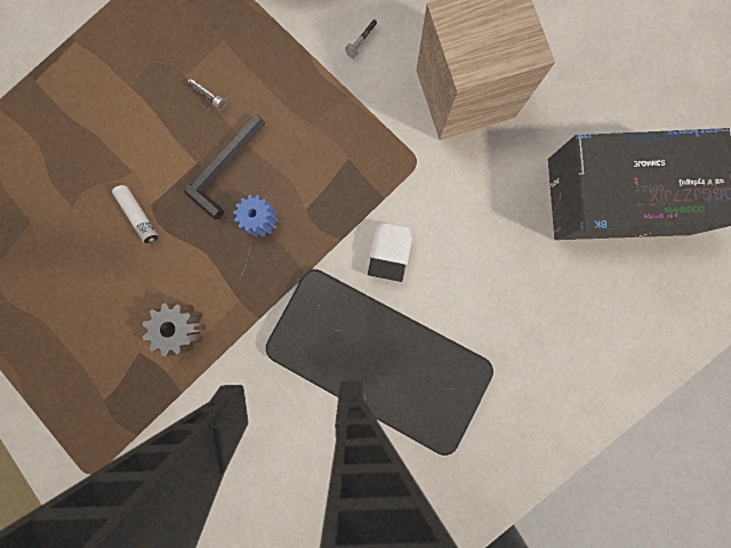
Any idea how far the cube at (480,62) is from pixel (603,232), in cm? roughly 13 centimetres
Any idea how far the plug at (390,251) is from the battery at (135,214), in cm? roughly 18 centimetres
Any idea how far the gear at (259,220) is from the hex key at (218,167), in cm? roughly 5 centimetres
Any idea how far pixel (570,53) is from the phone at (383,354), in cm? roughly 26 centimetres
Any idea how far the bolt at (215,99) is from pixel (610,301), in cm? roughly 31 centimetres
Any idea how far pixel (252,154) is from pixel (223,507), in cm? roughly 24 centimetres
